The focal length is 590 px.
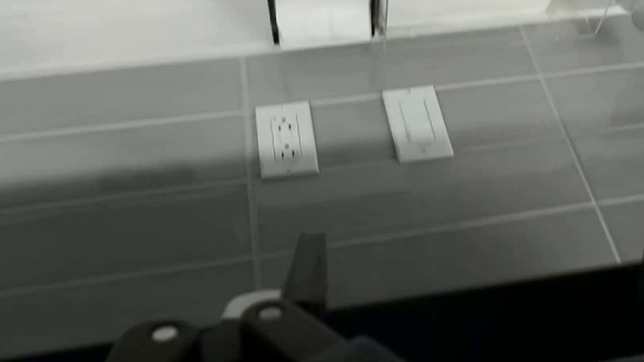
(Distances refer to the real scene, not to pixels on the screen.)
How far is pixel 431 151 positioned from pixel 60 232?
444mm

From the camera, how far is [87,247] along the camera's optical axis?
2.241ft

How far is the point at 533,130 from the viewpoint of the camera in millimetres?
756

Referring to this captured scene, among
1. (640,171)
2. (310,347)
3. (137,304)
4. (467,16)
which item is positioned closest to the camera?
(310,347)

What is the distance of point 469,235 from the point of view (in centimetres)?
67.4

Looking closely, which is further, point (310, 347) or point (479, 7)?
point (479, 7)

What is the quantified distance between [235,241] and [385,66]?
1.074 ft

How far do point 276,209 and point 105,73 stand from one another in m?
0.320

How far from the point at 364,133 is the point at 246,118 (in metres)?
0.155

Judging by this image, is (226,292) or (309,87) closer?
(226,292)

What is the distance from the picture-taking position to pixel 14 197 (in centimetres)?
72.1

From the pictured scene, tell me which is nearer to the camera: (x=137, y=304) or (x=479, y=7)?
(x=137, y=304)

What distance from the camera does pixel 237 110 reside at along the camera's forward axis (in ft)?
2.579

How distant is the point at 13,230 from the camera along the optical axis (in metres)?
0.697

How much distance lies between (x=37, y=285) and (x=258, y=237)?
23.5 cm

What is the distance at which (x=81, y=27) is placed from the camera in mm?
849

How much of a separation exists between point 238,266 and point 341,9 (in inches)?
14.35

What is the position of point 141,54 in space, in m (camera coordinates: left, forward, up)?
(0.244, 0.831, 0.173)

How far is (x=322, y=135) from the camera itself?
75.9 centimetres

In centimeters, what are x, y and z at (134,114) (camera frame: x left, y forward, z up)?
(24.0, 78.6, 8.6)

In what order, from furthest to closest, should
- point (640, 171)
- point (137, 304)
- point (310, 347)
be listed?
point (640, 171) → point (137, 304) → point (310, 347)

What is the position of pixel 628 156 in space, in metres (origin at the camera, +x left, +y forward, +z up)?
(-0.395, 0.731, 0.031)

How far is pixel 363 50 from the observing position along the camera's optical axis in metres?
0.841
